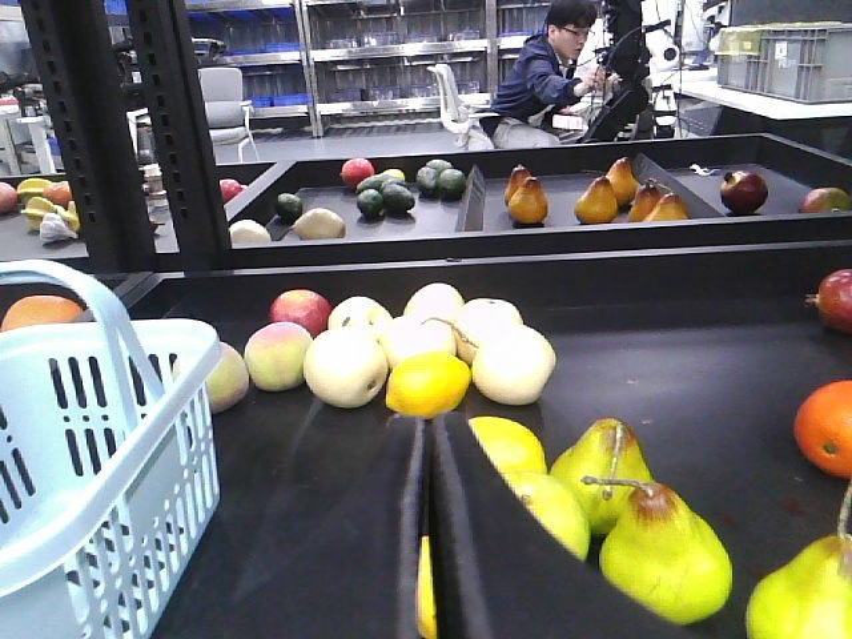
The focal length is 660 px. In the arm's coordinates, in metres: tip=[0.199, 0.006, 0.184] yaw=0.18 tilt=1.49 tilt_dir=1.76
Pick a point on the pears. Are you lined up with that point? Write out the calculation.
Pears: pixel (659, 551)
Going straight down, the gripper lands: below the image
Offset right in the image ≈ 0.136 m
Offset up in the image ≈ 0.190 m
Image right, in the arm's axes = (cos(yaw), sin(yaw)) = (cos(0.18), sin(0.18)) = (0.984, 0.179)
Image up, in the arm's axes = (-sin(yaw), cos(yaw)) = (-0.179, 0.984)
Move = offset right × image right + offset up × image up = 0.136 × (0.984, 0.179) + 0.190 × (-0.179, 0.984) = (0.100, 0.211) m
Target = tip + move = (0.199, 0.006) + (0.100, 0.211) = (0.299, 0.217) m
Length of the move = √(0.100² + 0.211²) = 0.233 m
Lined up (within 0.02 m)? 0.233 ≥ 0.02, so no
